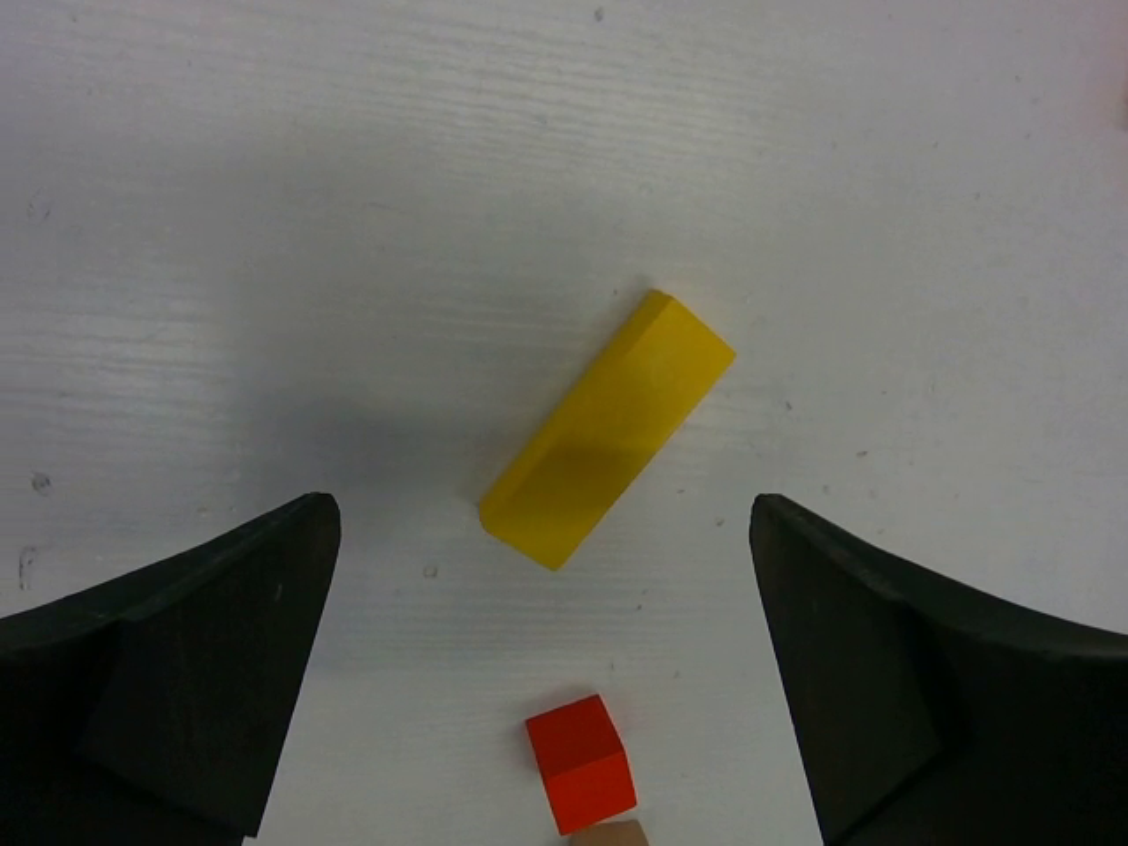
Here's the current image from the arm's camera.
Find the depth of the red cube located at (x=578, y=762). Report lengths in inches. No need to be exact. I'd say 8 in.
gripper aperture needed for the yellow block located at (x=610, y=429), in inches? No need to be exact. About 1 in across.
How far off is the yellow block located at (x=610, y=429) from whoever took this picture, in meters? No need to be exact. Looks like 0.17 m.
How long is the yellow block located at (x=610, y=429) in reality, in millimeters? My estimate is 75 mm.
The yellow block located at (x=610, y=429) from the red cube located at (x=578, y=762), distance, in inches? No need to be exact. That's roughly 4 in.
